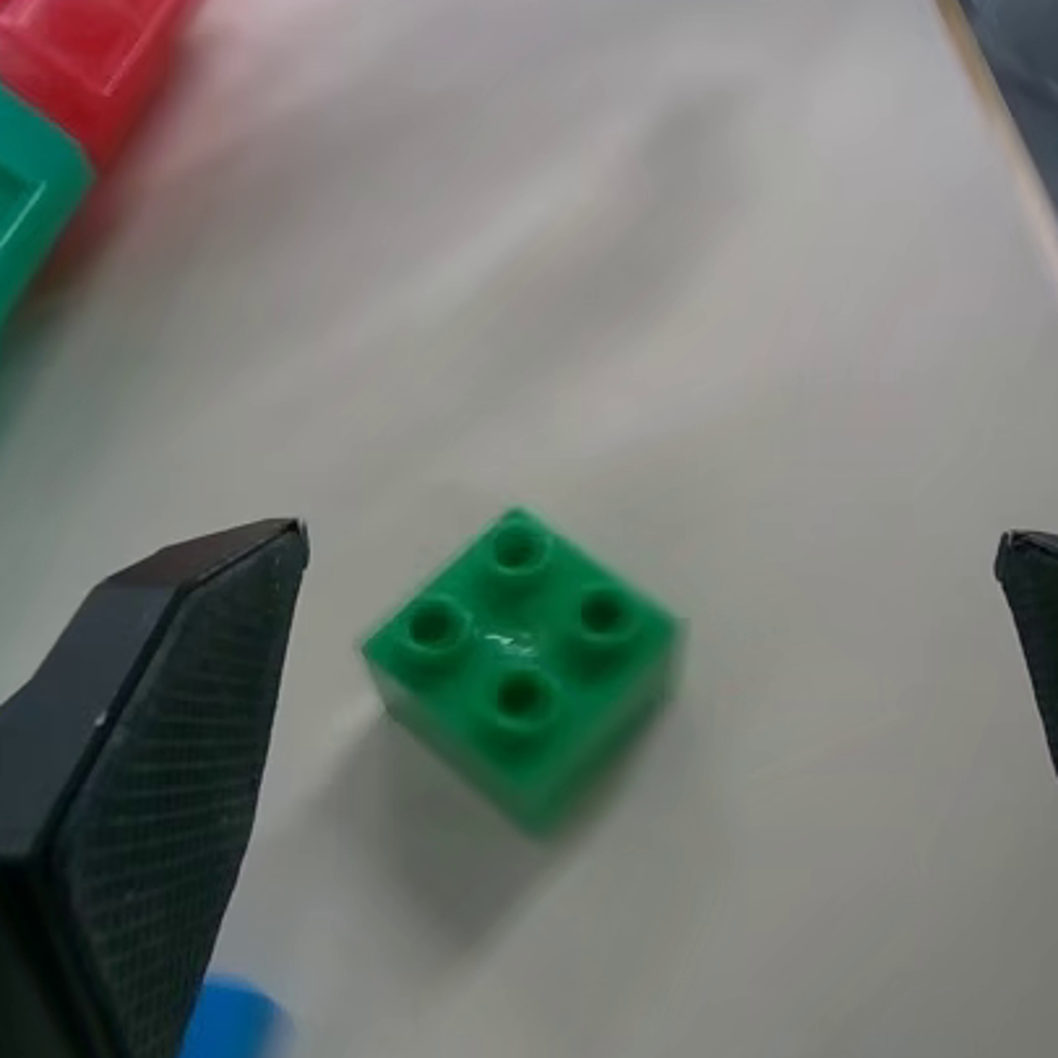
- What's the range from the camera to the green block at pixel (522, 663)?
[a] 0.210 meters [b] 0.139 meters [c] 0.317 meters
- b
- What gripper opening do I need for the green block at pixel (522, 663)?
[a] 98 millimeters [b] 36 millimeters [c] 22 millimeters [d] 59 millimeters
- b
